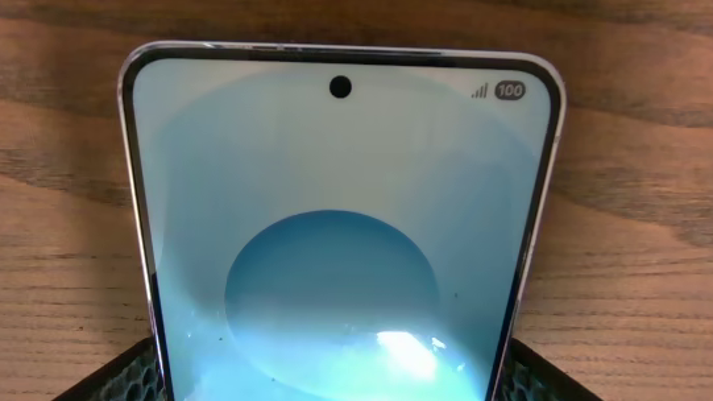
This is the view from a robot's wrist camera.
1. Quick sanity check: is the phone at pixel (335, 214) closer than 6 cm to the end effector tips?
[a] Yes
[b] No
a
